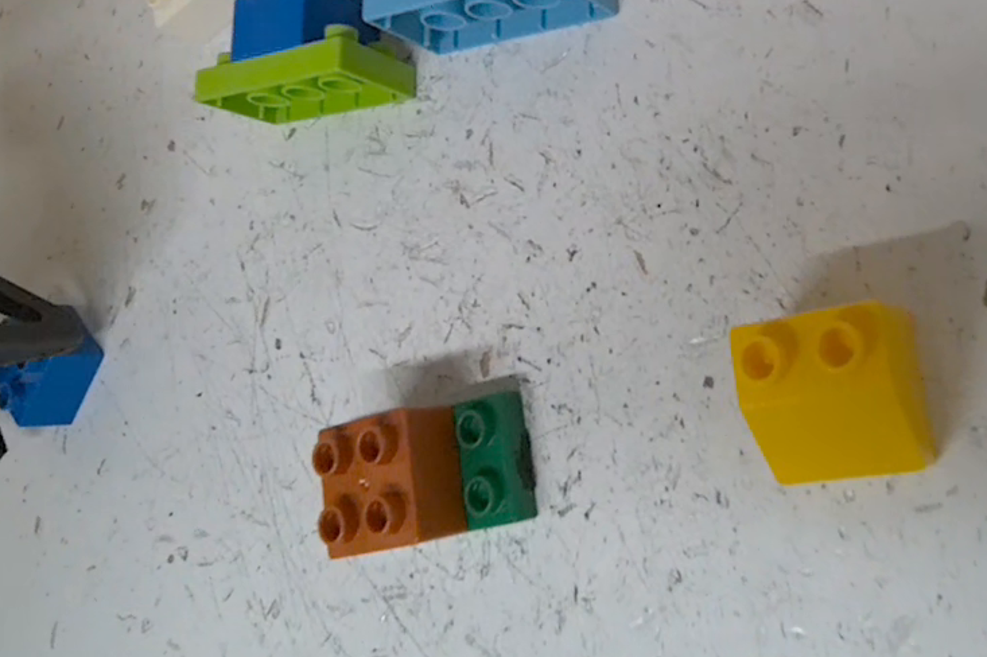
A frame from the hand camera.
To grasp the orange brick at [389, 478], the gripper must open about 3.6cm.
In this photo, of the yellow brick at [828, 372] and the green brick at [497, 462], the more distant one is the green brick.
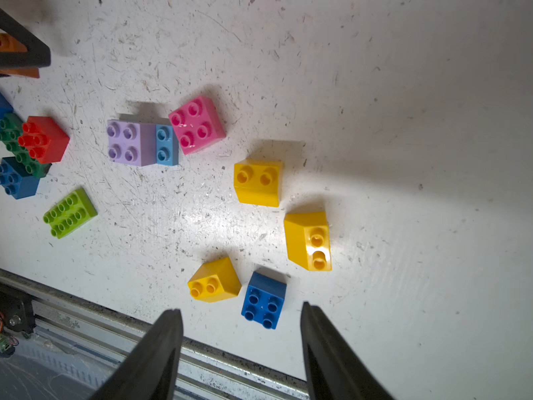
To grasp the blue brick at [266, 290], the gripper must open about 3.1cm.
